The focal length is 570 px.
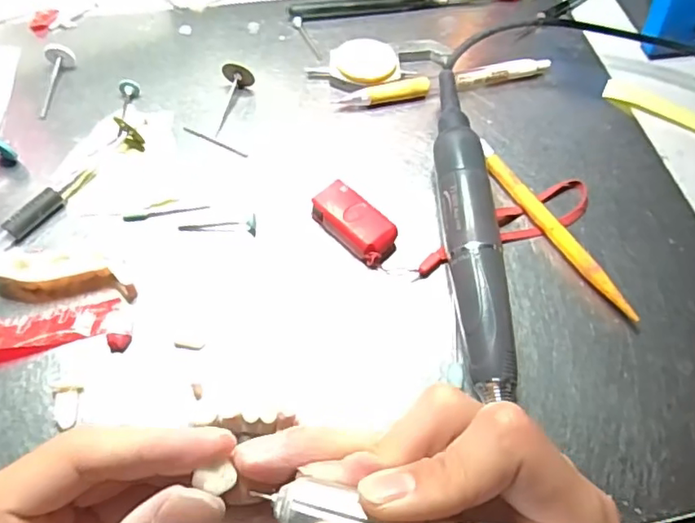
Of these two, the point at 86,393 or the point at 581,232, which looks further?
the point at 581,232

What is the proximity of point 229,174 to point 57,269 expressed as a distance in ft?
0.329

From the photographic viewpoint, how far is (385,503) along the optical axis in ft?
0.473

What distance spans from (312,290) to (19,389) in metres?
0.137

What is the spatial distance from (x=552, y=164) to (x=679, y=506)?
0.185 metres

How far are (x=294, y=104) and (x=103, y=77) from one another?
0.396ft

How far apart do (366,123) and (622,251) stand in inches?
6.37

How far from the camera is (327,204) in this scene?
289mm

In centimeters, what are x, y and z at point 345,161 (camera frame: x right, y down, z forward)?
(-0.1, -5.8, 32.9)

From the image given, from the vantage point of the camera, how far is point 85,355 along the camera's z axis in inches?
10.08

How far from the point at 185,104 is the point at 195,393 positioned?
18.0cm

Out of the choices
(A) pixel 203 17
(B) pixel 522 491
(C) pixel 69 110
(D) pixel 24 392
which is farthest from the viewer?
(A) pixel 203 17

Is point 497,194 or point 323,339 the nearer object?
point 323,339

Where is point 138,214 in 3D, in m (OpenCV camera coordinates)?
(-0.109, -0.024, 0.297)

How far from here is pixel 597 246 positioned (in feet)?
0.998

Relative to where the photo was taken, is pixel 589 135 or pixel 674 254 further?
pixel 589 135

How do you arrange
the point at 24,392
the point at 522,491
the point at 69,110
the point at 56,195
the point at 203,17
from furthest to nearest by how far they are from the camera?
1. the point at 203,17
2. the point at 69,110
3. the point at 56,195
4. the point at 24,392
5. the point at 522,491

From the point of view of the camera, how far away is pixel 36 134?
1.067 feet

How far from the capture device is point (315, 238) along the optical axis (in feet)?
0.977

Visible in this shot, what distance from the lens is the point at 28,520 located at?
0.161 m

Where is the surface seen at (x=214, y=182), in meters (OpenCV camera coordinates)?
(-0.073, -0.043, 0.312)

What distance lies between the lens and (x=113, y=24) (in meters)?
0.384

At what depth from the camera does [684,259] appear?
30.3cm
